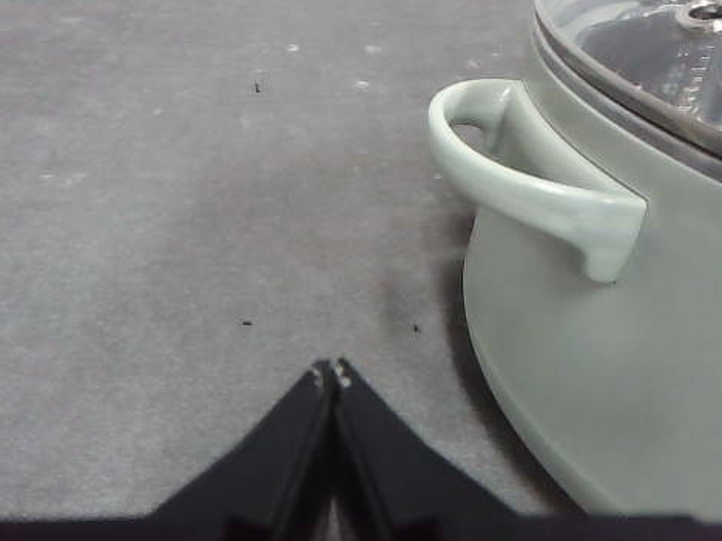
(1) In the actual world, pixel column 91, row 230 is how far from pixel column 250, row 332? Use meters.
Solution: 0.110 m
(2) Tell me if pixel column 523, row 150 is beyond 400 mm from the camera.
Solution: No
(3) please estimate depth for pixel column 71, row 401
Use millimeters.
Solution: 261 mm
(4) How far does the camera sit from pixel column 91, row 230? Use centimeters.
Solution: 34.5 cm
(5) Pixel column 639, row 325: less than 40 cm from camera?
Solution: Yes
